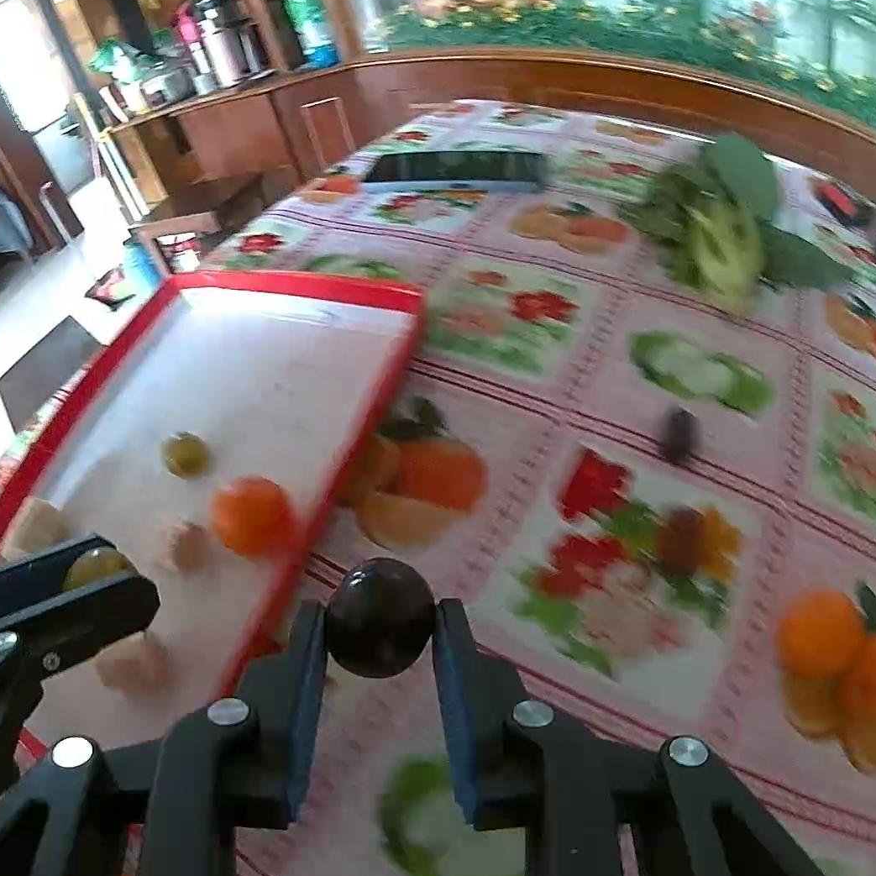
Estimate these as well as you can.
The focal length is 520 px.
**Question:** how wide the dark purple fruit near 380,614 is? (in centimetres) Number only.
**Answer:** 2.4

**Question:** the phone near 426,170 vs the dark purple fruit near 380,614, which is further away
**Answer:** phone

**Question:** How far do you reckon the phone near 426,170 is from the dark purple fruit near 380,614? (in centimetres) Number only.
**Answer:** 42.6

